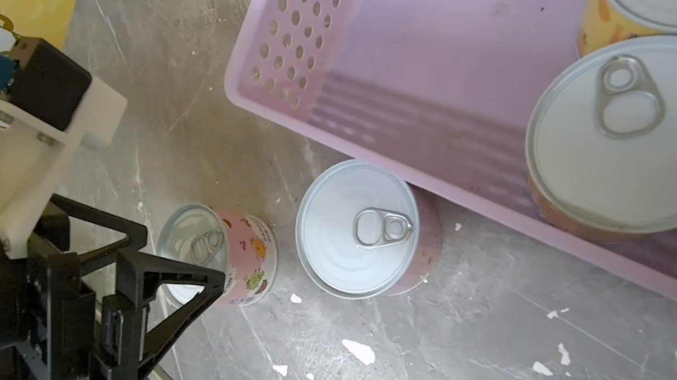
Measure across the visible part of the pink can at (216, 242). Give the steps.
Physical span ≈ 9.3 cm
Opposite edges: (176, 211), (271, 284)
Span in the image = √((271 - 176)² + (284 - 211)²) = 120 px
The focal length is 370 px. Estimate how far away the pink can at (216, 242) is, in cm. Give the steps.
Distance from the camera = focal length × physical span / span in the image = 370 × 9.3 / 120 = 28.7 cm
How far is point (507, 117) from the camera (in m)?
0.23
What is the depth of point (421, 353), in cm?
24.6
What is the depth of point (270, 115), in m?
0.22
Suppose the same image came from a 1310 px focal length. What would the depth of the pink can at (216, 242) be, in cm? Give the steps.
Distance from the camera = focal length × physical span / span in the image = 1310 × 9.3 / 120 = 101.5 cm
